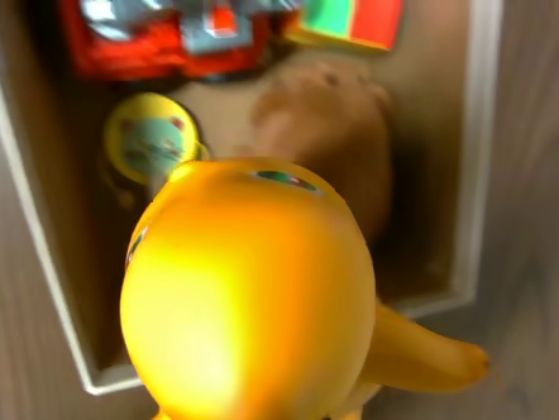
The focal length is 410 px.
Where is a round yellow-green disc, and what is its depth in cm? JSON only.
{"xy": [151, 137], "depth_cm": 23.5}
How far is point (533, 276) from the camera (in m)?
0.35
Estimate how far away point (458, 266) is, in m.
0.21
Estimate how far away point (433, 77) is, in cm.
19.4
